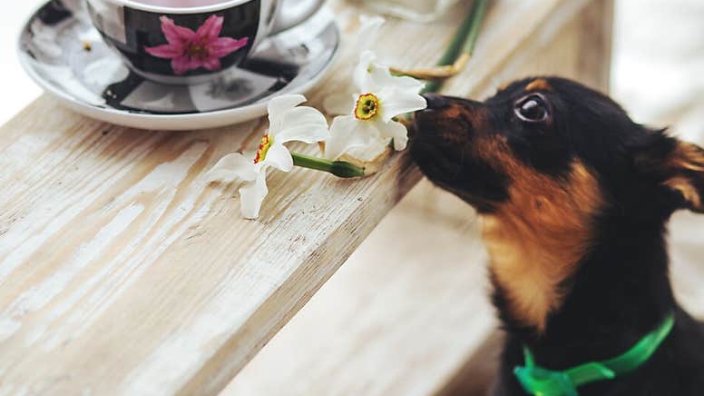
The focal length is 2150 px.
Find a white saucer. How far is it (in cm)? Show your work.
Location: (155, 103)
Endpoints: (21, 63), (321, 78)
Size in the image = sqrt((321 - 21)^2 + (78 - 63)^2) = 300 px
True size ≈ 14.3 cm
Distance = focal length * true size / size in the image = 2150 * 14.3 / 300 = 102.5 cm
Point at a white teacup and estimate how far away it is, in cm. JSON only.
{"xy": [203, 24], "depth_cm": 97.9}
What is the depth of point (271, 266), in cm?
93.5
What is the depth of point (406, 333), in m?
1.272
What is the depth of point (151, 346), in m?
0.895
